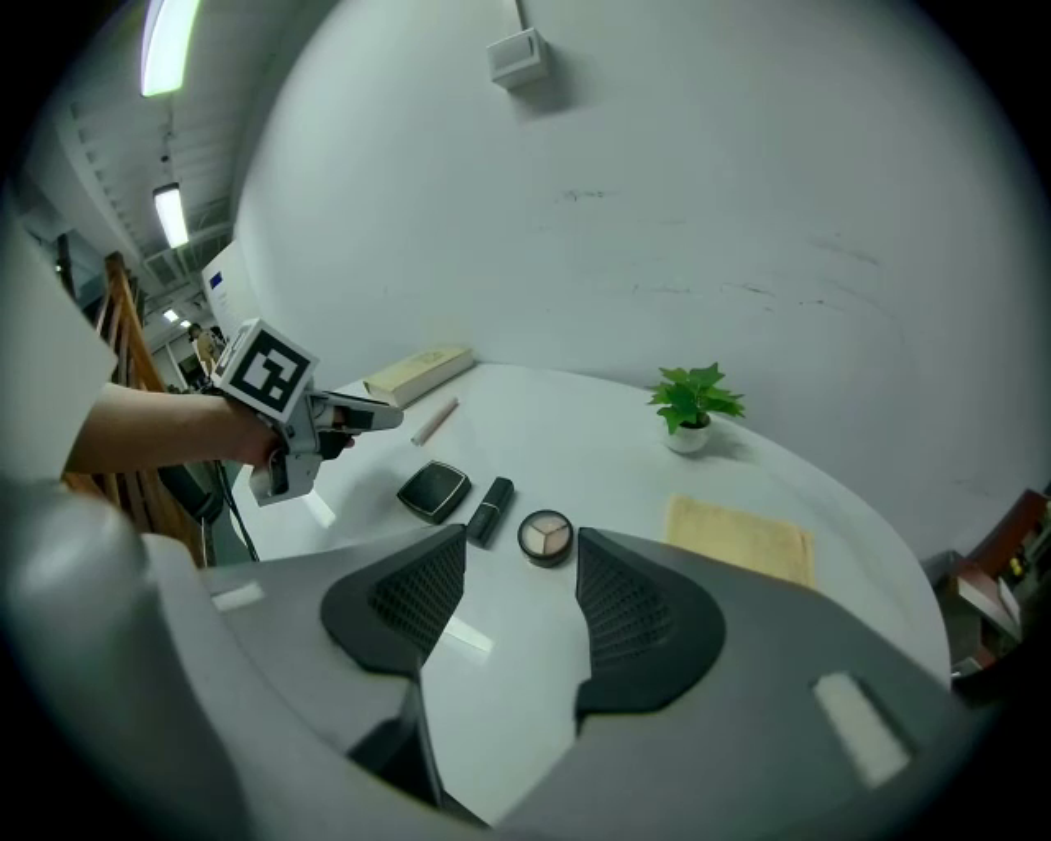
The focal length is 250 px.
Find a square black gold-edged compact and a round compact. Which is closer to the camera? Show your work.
Square black gold-edged compact: at (432, 495), depth ≈ 25.5 cm
Round compact: at (546, 533), depth ≈ 21.0 cm
Compare the depths: 21.0 < 25.5
Closer: round compact
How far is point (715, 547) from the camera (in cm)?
17.9
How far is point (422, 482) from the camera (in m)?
0.27
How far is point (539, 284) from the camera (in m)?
0.43
